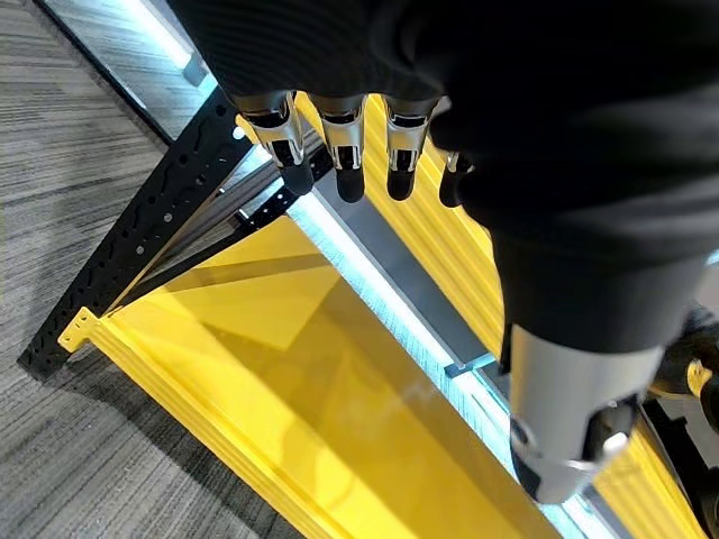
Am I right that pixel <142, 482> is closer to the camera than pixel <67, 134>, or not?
yes

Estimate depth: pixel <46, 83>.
It's 63.5 centimetres away.

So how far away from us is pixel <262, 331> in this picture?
It's about 52.6 centimetres away.

